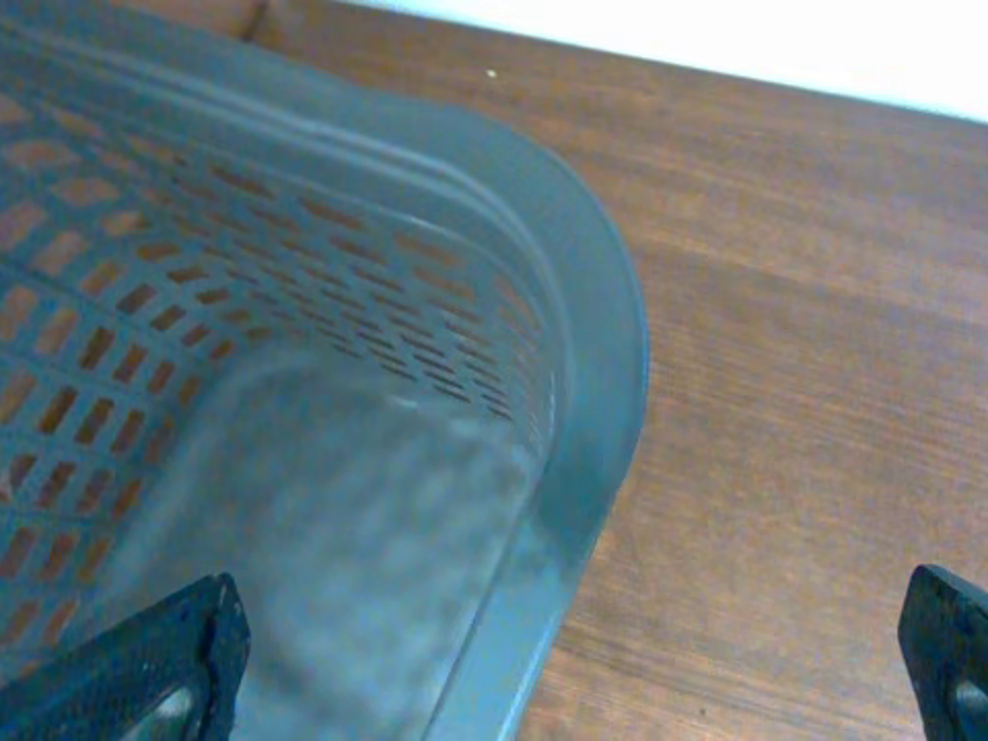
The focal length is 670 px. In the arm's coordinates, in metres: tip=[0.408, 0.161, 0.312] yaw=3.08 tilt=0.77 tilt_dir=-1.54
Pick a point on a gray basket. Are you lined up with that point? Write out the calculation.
Gray basket: at (330, 268)
Where the gripper would land, going straight down: (621, 591)
Gap right in the picture ~ -0.109 m
Gap up in the picture ~ 0.122 m
Picture right, in the arm's axes = (cos(yaw), sin(yaw)) = (cos(3.08), sin(3.08)) = (-0.998, 0.062)
Picture up, in the arm's axes = (-sin(yaw), cos(yaw)) = (-0.062, -0.998)
Move = gap right * picture right + gap up * picture up = -0.109 * (-0.998, 0.062) + 0.122 * (-0.062, -0.998) = (0.101, -0.129) m
Target = tip + move = (0.408, 0.161) + (0.101, -0.129) = (0.509, 0.032) m
Length of the move = sqrt(0.101**2 + (-0.129)**2) = 0.164 m
Lined up (within 0.02 m)? 0.164 >= 0.02, so no
